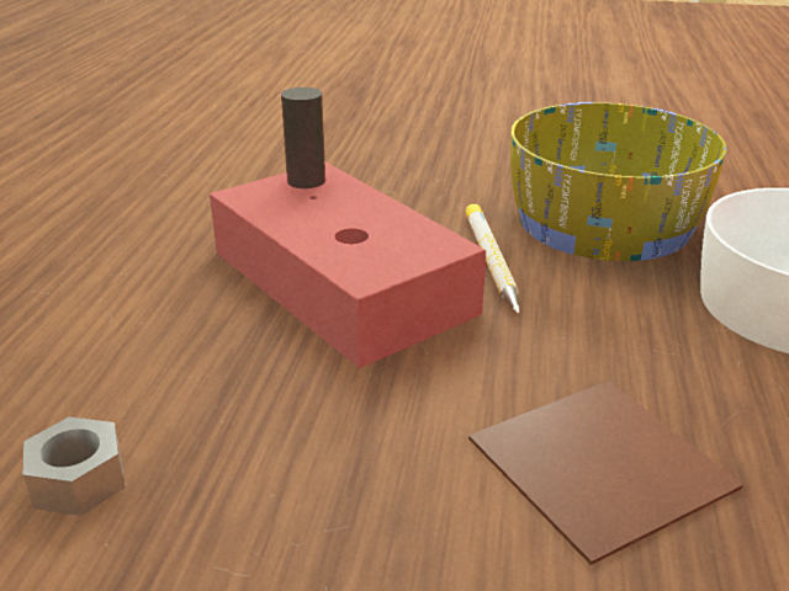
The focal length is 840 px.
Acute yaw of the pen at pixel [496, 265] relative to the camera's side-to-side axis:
84 deg
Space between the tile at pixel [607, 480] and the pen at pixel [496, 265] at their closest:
2.4 inches
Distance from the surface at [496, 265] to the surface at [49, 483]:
9.5 inches
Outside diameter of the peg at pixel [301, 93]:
0.8 inches
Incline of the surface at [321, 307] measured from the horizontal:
90 deg
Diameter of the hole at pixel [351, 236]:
0.7 inches
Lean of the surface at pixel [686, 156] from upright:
8 deg
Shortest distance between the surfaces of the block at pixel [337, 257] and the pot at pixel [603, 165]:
2.8 inches
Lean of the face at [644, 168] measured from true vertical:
13 deg
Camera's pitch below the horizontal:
31 deg
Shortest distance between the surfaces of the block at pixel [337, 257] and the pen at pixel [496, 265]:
0.5 inches
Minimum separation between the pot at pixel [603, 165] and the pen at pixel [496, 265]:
0.8 inches
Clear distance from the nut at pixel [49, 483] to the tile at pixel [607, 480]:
5.2 inches
